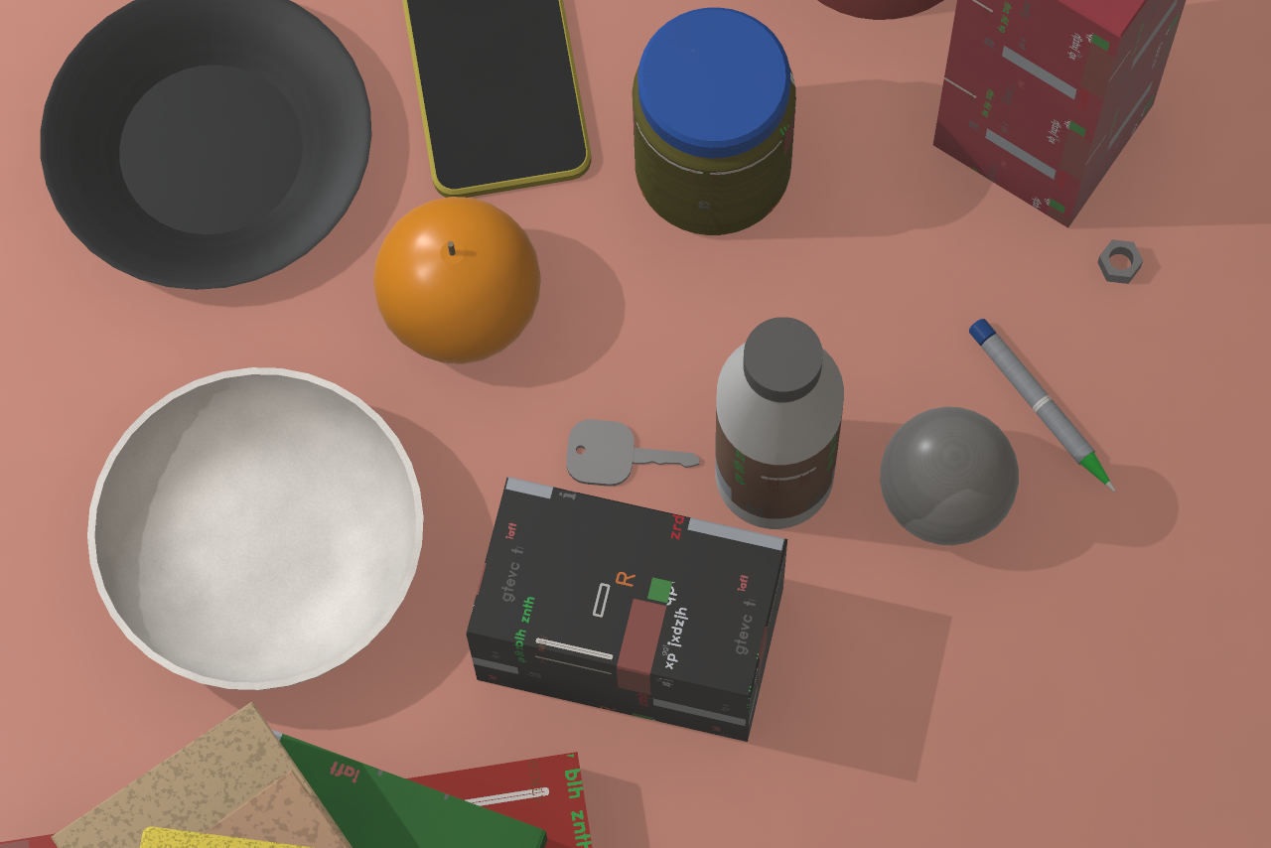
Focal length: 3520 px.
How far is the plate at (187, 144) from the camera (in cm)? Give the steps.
Real span ~ 14.1 cm
Edge pixels: (40, 144), (369, 144)
Span in pixels = 369 - 40 = 329 px
Depth = focal length * real span / span in pixels = 3520 * 14.1 / 329 = 150.9 cm
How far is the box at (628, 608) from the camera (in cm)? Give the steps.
Real span ~ 11.6 cm
Edge pixels: (481, 575), (771, 641)
Span in pixels = sqrt((771 - 481)**2 + (641 - 575)**2) = 297 px
Depth = focal length * real span / span in pixels = 3520 * 11.6 / 297 = 137.5 cm
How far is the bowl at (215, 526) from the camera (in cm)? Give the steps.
Real span ~ 13.6 cm
Edge pixels: (88, 519), (421, 538)
Span in pixels = sqrt((421 - 88)**2 + (538 - 519)**2) = 334 px
Depth = focal length * real span / span in pixels = 3520 * 13.6 / 334 = 143.3 cm
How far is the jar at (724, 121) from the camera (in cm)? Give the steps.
Real span ~ 6.5 cm
Edge pixels: (634, 121), (793, 121)
Span in pixels = 793 - 634 = 159 px
Depth = focal length * real span / span in pixels = 3520 * 6.5 / 159 = 143.9 cm
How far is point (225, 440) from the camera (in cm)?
146.7
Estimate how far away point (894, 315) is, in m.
1.492
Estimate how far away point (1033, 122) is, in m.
1.430
